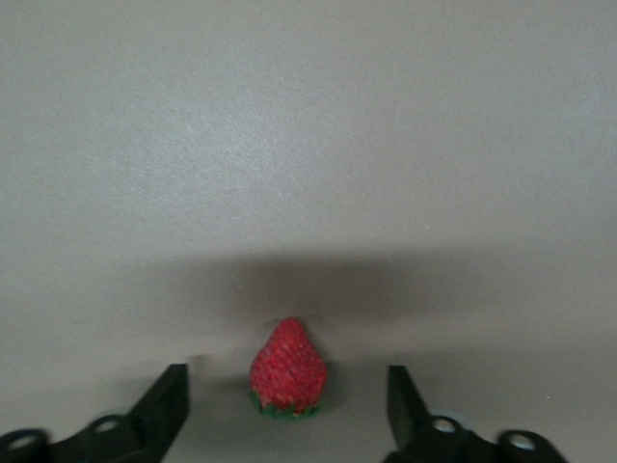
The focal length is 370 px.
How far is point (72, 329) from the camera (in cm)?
15.6
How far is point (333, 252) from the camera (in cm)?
16.1
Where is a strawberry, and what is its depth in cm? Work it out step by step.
Position in the image: (287, 370)
Opposite edges: (275, 416), (302, 327)
Size in pixels = √((302 - 275)² + (416 - 327)²) = 93 px
Real size ≈ 3.6 cm
Distance = focal length × real size / size in pixels = 370 × 3.6 / 93 = 14.3 cm
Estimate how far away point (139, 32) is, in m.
0.15
